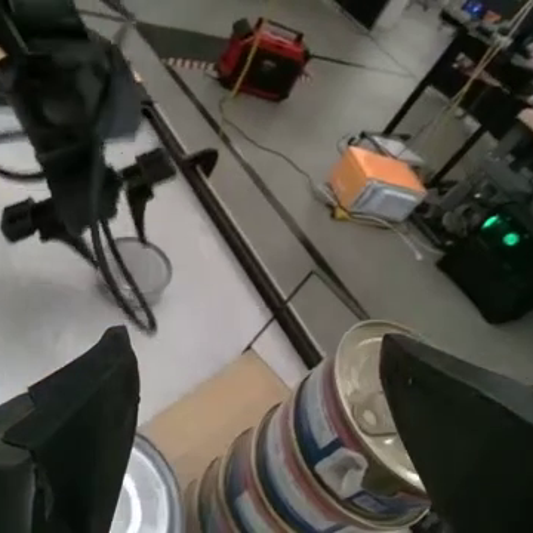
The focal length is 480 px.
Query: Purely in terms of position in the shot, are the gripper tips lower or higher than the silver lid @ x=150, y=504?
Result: higher
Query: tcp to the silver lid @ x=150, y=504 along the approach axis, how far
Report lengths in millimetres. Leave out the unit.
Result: 80
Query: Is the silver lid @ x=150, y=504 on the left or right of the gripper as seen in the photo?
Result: left
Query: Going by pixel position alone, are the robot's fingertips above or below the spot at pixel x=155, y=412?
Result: above
